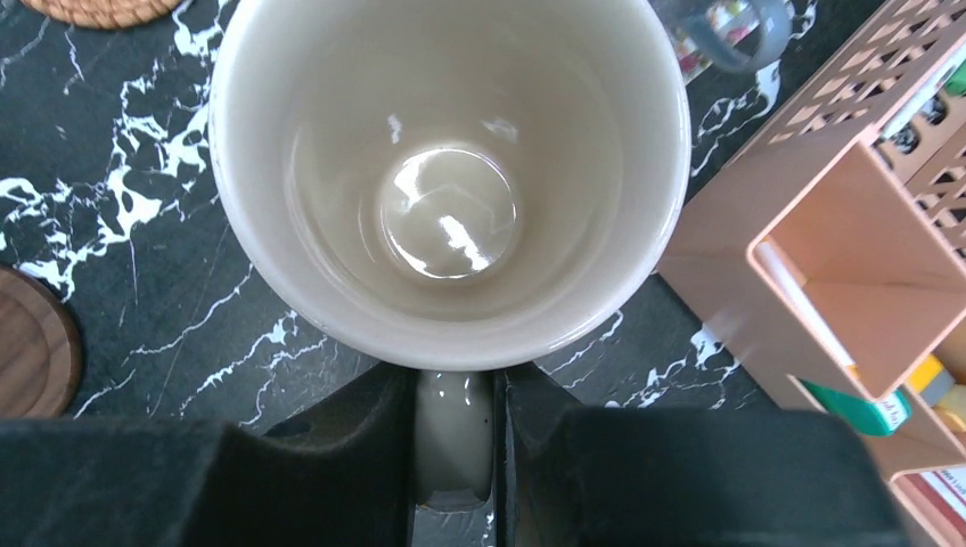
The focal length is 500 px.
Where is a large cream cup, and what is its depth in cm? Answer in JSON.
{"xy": [450, 171], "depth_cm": 13.4}
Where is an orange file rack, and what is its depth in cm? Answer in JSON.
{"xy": [843, 262], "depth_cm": 24.0}
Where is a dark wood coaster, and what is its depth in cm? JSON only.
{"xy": [29, 342], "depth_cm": 22.6}
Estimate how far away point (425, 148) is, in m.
0.132
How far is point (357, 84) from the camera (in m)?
0.112
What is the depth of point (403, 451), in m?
0.100
